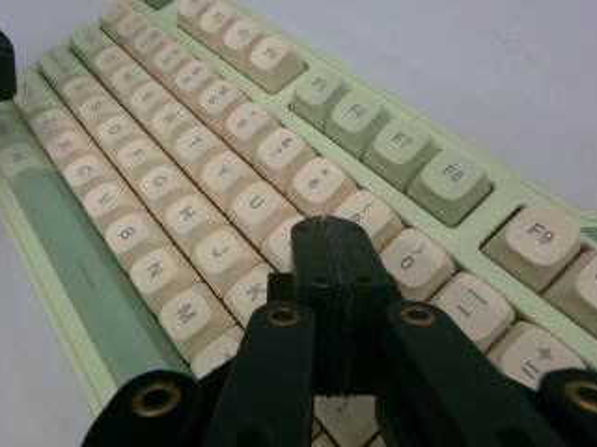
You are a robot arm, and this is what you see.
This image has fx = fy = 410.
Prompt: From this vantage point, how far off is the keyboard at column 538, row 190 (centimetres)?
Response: 11.9

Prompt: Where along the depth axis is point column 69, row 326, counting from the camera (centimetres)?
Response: 12.4

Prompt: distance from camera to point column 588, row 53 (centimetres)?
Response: 18.2

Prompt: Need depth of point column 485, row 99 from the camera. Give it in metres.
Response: 0.176

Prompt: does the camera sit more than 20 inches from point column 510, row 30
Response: No

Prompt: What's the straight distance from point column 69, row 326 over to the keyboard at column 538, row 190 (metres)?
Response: 0.147

